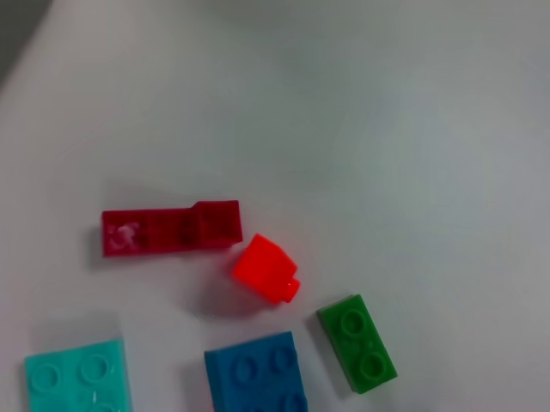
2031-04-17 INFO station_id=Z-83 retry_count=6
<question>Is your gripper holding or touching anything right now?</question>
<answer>No gripper is clearly visible, and nothing appears to be held.</answer>
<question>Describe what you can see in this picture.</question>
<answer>Several plastic toy blocks in dark red, bright red, turquoise, blue and green lie on a plain pale surface.</answer>
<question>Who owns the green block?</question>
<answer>I can't tell from the photo who owns it.</answer>
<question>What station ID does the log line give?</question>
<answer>Z-83</answer>
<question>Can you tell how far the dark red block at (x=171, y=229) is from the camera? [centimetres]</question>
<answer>18.8 cm</answer>
